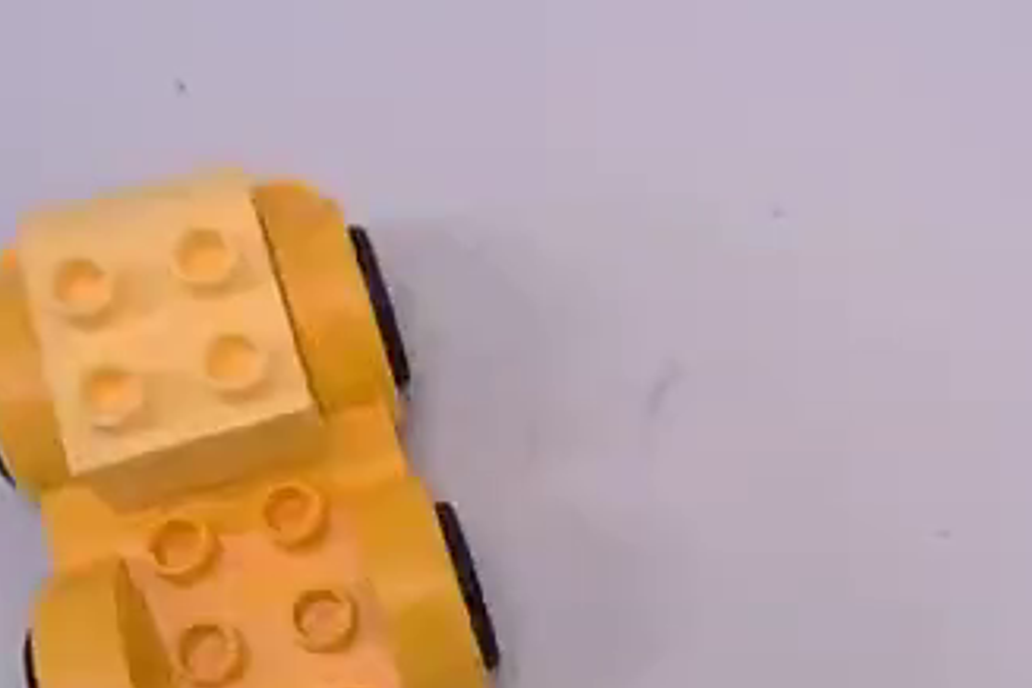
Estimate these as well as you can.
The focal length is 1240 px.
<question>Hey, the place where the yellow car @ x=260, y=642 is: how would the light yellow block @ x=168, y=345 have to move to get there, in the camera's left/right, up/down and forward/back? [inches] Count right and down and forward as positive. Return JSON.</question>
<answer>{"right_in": 0.4, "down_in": 1.6, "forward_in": 0.3}</answer>
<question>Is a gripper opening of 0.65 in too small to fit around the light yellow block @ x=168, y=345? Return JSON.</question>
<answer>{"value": true}</answer>
